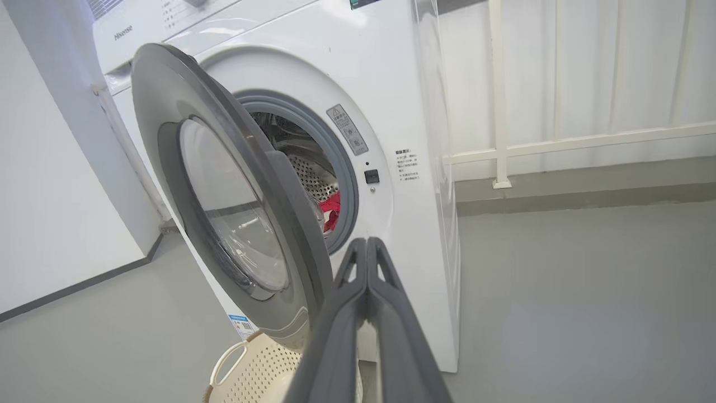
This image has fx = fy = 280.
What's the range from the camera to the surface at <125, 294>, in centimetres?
It's 119.4 centimetres away.
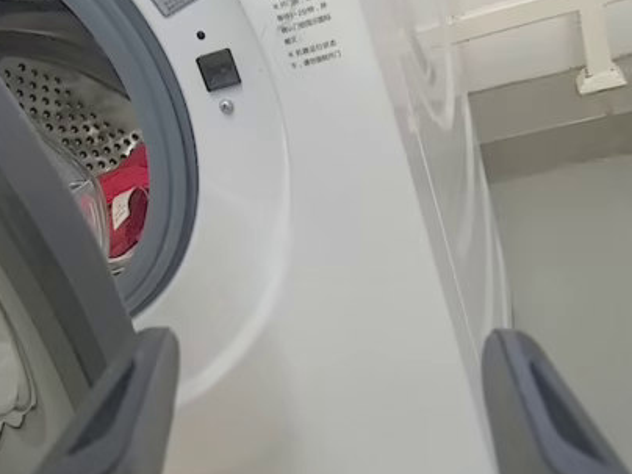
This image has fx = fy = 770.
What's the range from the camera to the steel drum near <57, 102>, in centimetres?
It's 77.4 centimetres away.
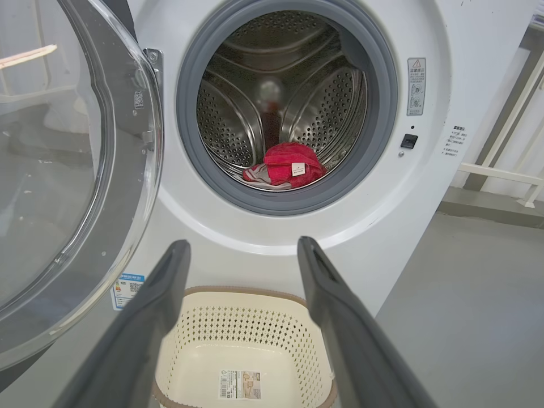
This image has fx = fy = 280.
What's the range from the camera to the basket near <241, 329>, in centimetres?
It's 54.5 centimetres away.
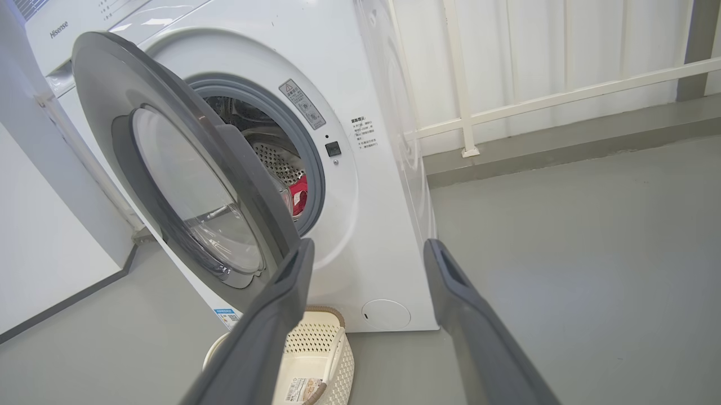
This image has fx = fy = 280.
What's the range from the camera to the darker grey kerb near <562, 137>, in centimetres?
It's 103.5 centimetres away.
